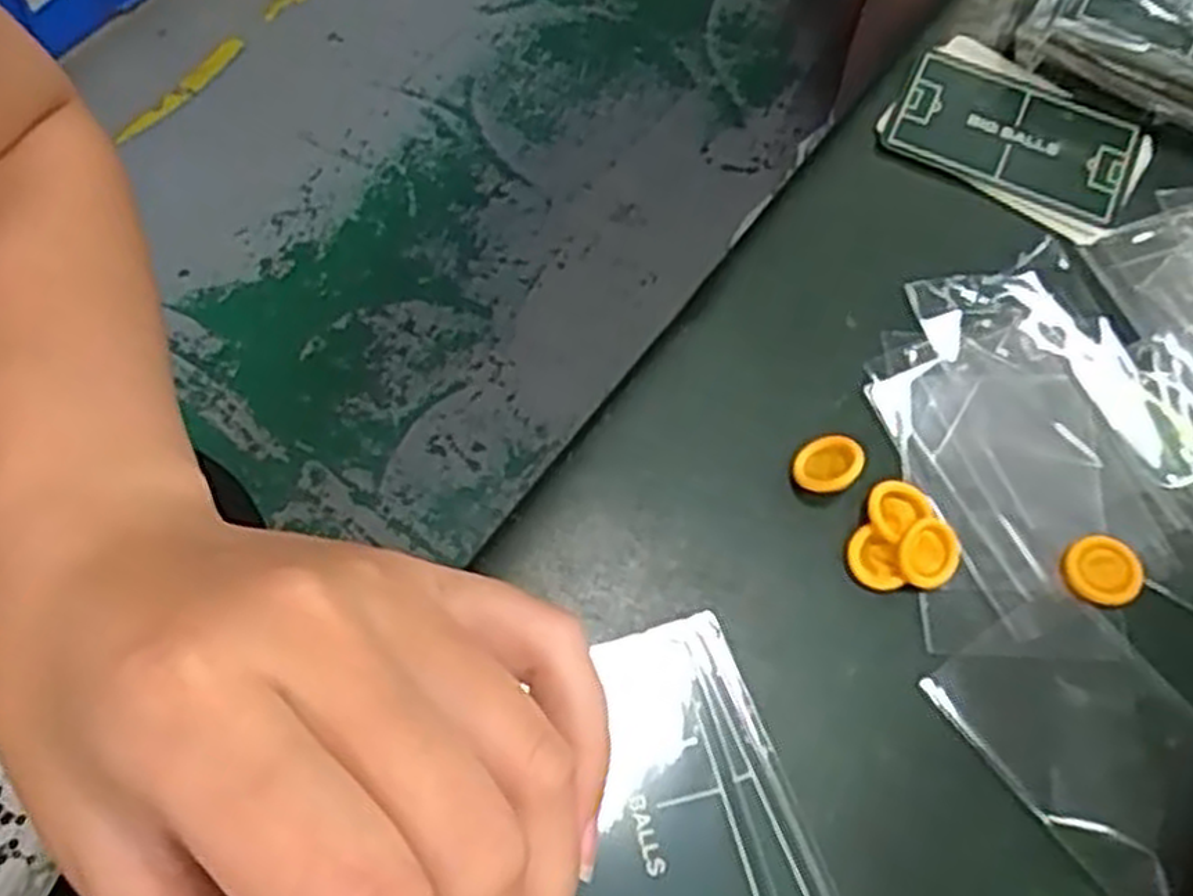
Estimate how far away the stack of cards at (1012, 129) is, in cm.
36.4
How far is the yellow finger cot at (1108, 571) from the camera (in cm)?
29.6
